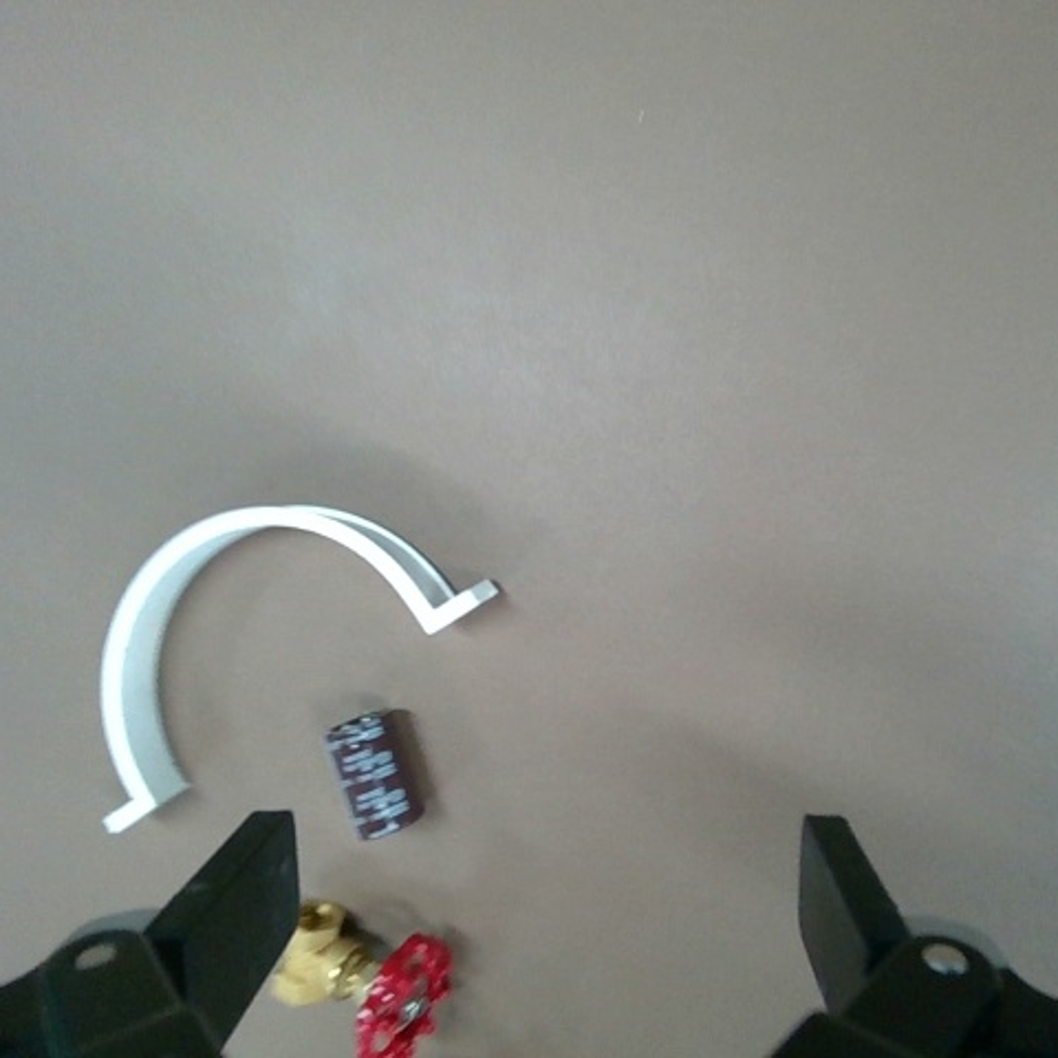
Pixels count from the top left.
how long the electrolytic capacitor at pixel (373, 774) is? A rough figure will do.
approx. 49 millimeters
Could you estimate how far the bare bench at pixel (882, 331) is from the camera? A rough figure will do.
approx. 328 millimeters
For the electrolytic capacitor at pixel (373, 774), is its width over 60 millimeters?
no
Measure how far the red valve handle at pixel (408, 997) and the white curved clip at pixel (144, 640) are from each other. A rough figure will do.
approx. 190 millimeters
